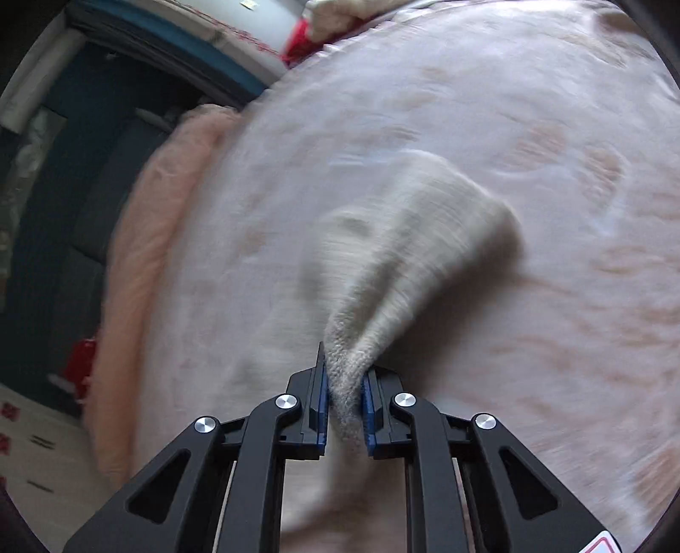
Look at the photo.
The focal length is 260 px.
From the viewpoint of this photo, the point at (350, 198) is 18.8cm away.
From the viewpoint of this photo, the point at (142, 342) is 67.6cm away.
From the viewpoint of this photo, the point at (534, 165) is 10.1cm away.
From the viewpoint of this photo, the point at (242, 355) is 21.2cm away.
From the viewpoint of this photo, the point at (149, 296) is 72.9cm away.
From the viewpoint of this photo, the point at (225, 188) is 47.2cm away.
